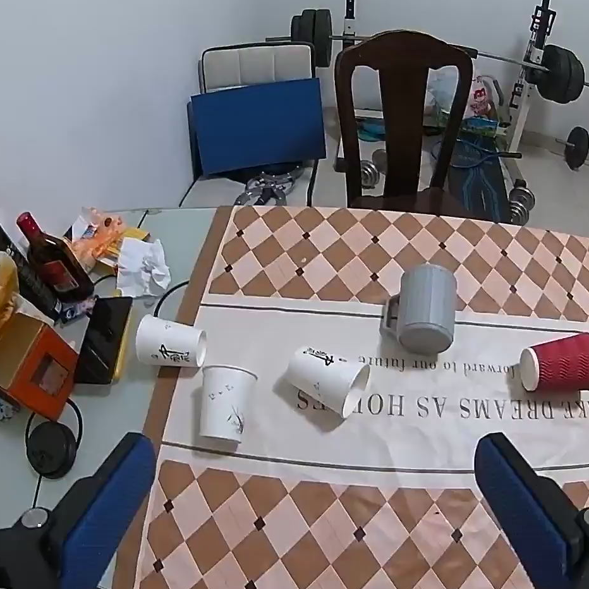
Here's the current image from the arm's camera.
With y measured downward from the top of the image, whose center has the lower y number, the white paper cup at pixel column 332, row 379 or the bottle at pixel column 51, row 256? the bottle
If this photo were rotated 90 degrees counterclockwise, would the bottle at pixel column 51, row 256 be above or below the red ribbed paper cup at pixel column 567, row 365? below
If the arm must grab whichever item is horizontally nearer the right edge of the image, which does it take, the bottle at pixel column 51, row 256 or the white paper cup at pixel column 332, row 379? the white paper cup
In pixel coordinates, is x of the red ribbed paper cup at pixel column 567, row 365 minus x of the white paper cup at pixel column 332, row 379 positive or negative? positive
